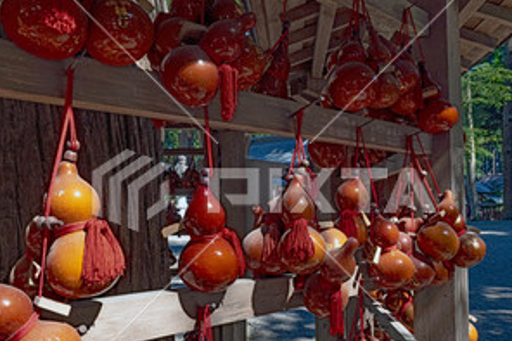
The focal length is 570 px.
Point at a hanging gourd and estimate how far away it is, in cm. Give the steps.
Position in the image: (70, 231)
Opposite edges: (70, 68), (70, 298)
Apparent size = 298 − 68 = 230 px
Physical size ≈ 23.2 cm
Distance from the camera = focal length × physical size / apparent size = 570 × 23.2 / 230 = 57.5 cm
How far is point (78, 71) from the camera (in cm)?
62.5
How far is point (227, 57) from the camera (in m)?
0.667
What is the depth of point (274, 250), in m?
0.783
